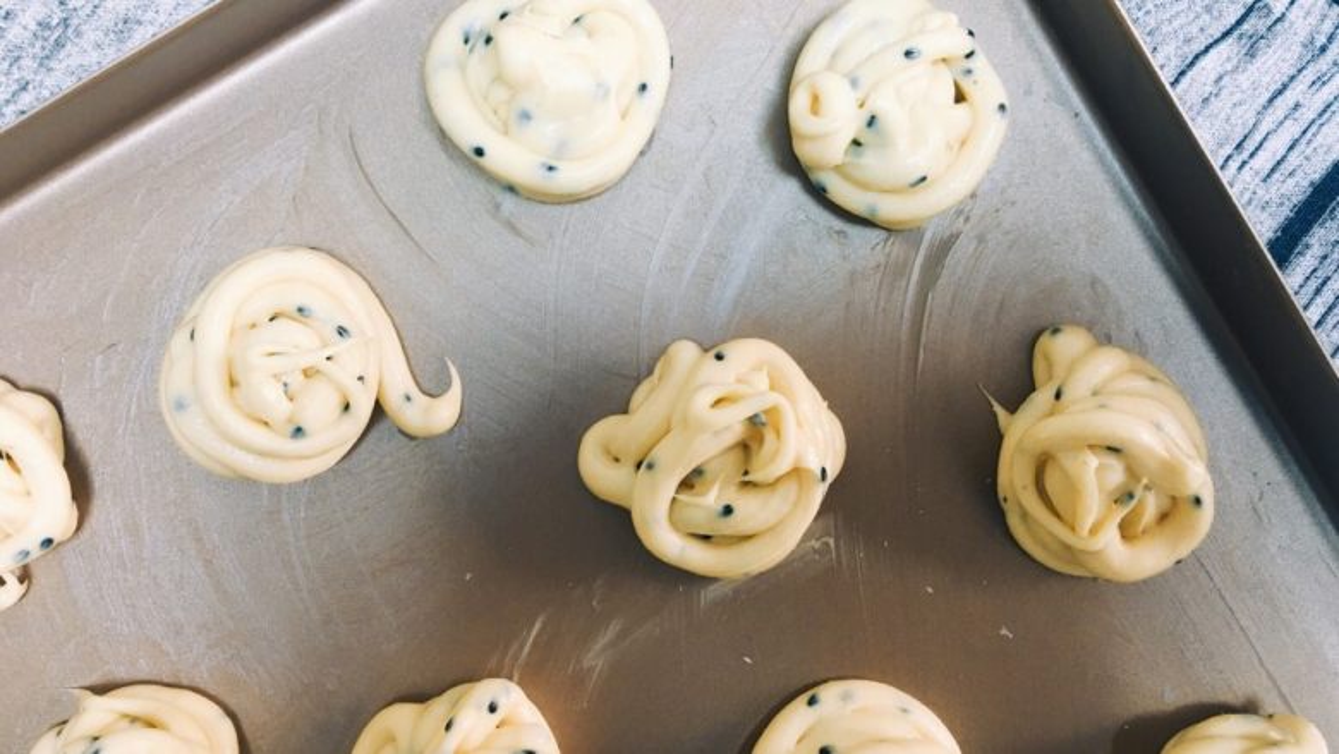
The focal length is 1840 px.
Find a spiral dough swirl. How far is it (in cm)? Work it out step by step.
Position in the image: (290, 368)
Endpoints: (163, 375), (448, 364)
Span in the image = sqrt((448 - 163)^2 + (375 - 364)^2) = 285 px
True span: about 5.4 cm
Depth = focal length * true span / span in the image = 1840 * 5.4 / 285 = 34.9 cm
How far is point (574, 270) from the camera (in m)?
0.37
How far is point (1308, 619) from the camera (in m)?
0.37
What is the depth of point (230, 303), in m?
0.34
